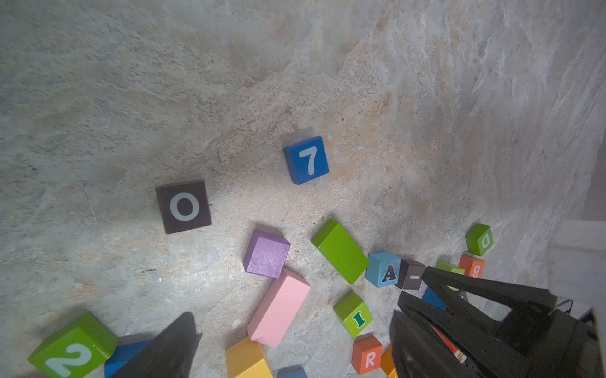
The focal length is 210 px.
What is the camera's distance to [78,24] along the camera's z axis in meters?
0.116

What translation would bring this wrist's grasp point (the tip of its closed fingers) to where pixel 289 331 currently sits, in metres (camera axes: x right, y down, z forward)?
(-0.005, 0.070, 0.110)

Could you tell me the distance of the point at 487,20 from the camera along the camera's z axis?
0.757 feet

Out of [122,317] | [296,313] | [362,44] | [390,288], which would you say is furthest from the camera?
[390,288]

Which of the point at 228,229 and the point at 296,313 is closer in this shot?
the point at 228,229

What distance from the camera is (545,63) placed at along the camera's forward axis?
0.938 feet

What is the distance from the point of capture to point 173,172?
145mm

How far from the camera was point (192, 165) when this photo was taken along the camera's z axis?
0.149m

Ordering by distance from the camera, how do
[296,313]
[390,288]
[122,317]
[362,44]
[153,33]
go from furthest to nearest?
[390,288]
[296,313]
[362,44]
[122,317]
[153,33]

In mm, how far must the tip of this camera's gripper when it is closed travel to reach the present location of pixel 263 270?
77

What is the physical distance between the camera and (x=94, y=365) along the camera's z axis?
5.31 inches

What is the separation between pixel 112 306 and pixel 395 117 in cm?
27.4

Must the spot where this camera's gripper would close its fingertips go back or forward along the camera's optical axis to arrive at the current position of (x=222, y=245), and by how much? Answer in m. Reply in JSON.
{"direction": "forward", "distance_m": 0.072}

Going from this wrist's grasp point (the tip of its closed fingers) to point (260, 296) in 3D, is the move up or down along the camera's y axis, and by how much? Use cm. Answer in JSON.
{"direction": "down", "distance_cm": 3.0}

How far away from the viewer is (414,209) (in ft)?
0.794

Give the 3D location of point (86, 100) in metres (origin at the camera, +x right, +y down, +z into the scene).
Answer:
(-0.120, -0.054, 0.122)

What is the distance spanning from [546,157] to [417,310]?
36.4 centimetres

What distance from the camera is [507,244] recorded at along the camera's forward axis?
13.21 inches

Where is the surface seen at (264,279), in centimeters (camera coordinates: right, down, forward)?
(-2.6, 6.7, 18.6)

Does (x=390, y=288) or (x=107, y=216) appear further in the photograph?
(x=390, y=288)

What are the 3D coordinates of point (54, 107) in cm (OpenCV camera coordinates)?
(-13.4, -4.8, 11.8)

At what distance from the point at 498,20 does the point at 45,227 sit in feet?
1.450

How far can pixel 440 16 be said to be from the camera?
0.206 metres

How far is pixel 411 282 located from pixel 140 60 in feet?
0.995

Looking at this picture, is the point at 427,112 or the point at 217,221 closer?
the point at 217,221

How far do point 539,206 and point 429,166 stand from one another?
286 millimetres

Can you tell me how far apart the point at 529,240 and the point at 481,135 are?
0.794ft
